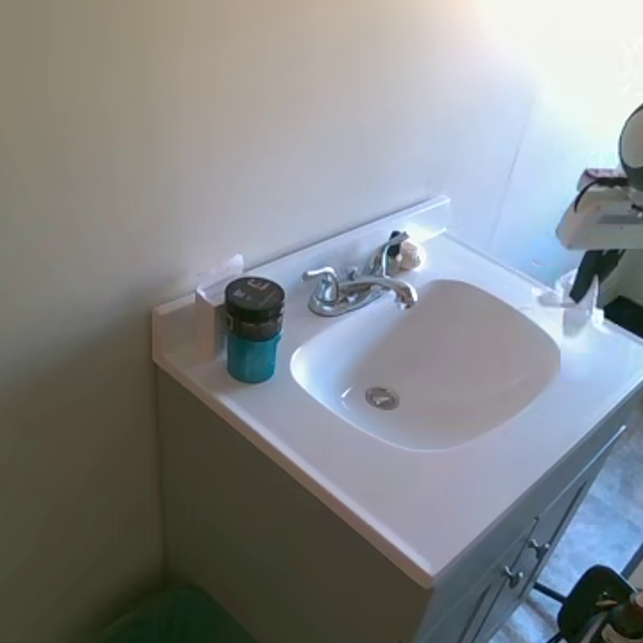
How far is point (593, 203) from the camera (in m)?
0.870
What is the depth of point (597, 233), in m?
0.907
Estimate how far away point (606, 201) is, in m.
0.872
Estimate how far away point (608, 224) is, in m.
0.905
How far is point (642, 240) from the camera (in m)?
0.953
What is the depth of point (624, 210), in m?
0.894
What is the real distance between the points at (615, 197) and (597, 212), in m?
0.032
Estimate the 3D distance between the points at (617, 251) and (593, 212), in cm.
11.1
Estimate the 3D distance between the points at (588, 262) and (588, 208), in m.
0.119
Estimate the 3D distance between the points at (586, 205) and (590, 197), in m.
0.010
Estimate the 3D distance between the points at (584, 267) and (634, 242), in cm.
7.1
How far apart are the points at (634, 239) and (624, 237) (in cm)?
2.2
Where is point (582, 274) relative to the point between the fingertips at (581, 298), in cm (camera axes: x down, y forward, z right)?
-2.8, -3.3, -0.9
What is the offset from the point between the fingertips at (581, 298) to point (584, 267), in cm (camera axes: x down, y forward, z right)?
-3.6, -4.0, -0.9
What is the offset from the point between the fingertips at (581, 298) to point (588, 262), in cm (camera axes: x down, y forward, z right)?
-4.2, -5.0, -0.8
